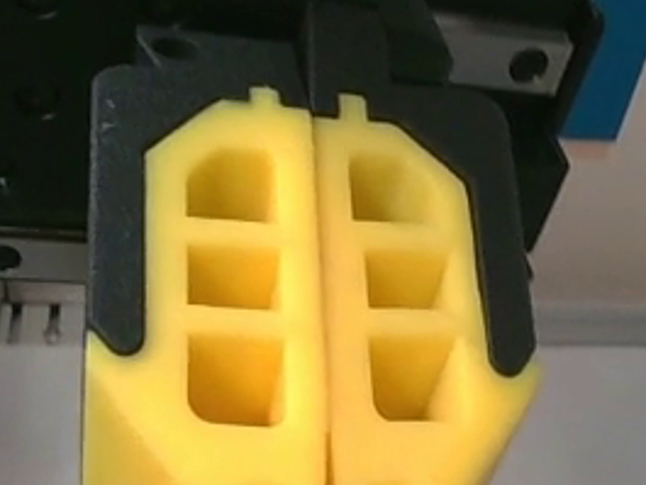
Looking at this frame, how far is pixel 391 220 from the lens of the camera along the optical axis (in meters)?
0.12

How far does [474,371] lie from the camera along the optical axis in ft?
0.34

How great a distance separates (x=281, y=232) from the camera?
107mm

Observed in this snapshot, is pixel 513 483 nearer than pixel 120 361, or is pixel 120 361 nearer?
pixel 120 361

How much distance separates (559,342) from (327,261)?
741 mm

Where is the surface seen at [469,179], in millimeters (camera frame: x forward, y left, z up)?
(118, -17, 7)

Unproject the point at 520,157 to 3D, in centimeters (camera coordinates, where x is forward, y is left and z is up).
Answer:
(15.9, -3.2, 1.3)

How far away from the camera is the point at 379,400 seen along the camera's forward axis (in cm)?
10.7

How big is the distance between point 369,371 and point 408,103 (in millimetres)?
37

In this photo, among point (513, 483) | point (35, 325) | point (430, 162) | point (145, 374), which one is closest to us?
point (145, 374)

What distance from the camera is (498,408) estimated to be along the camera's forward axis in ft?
0.34

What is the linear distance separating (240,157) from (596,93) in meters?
0.70

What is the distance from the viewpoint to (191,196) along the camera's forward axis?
0.11m

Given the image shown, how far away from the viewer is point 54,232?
157 mm

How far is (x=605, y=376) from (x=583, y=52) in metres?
0.65

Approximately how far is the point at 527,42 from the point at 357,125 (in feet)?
0.15

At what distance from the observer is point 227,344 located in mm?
100

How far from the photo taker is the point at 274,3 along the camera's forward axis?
131mm

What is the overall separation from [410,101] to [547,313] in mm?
753

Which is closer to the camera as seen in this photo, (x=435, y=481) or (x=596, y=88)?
(x=435, y=481)

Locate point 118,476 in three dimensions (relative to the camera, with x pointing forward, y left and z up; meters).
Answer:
(0.098, 0.021, -0.024)

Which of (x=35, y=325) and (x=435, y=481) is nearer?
(x=435, y=481)

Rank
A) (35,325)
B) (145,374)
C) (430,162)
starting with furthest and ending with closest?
(35,325) → (430,162) → (145,374)
